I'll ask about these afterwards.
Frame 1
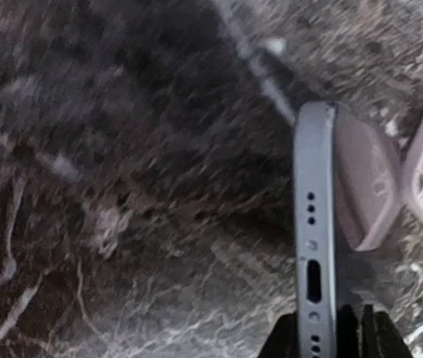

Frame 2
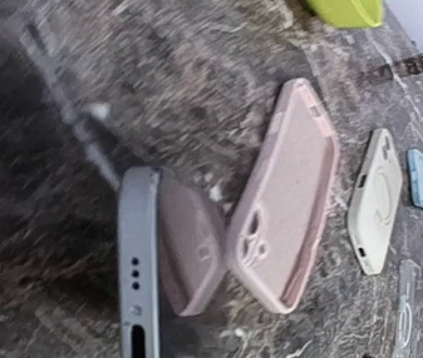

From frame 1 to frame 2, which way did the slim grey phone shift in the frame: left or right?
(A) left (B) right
A

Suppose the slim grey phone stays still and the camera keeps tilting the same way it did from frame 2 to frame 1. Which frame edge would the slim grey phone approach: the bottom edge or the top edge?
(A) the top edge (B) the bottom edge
A

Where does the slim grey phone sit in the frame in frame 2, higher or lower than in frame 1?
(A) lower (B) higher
A

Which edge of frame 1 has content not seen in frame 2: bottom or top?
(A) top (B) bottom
B

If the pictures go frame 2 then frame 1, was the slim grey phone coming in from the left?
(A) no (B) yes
B

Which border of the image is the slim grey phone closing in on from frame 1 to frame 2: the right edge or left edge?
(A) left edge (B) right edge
A

